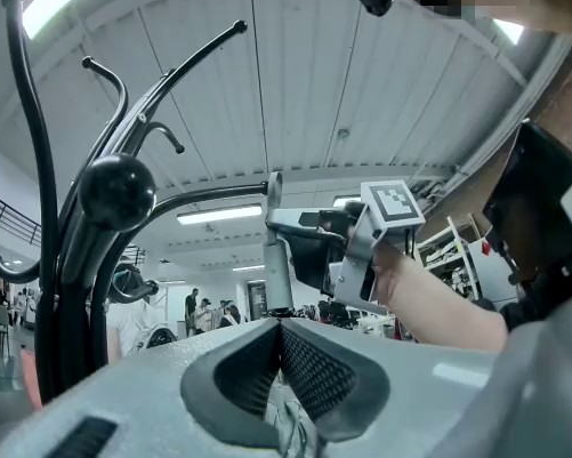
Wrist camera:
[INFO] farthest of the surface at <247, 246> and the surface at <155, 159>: The surface at <247, 246>.
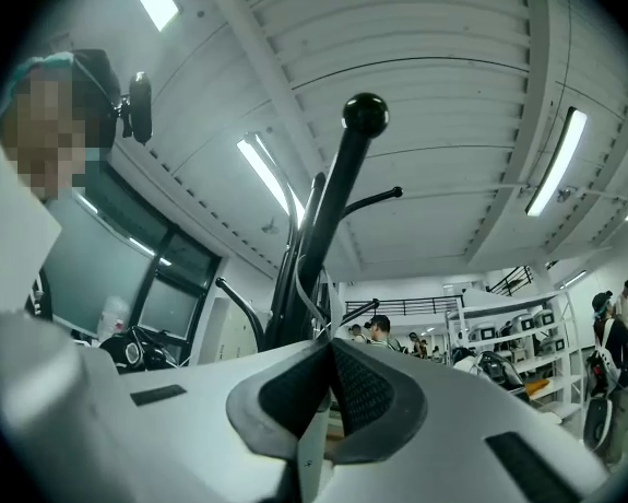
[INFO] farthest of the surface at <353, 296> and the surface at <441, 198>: The surface at <353, 296>.
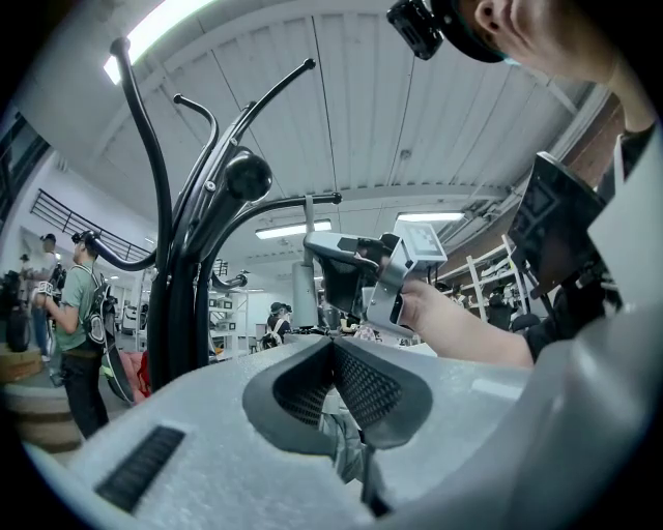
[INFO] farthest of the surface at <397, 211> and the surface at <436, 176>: The surface at <397, 211>.
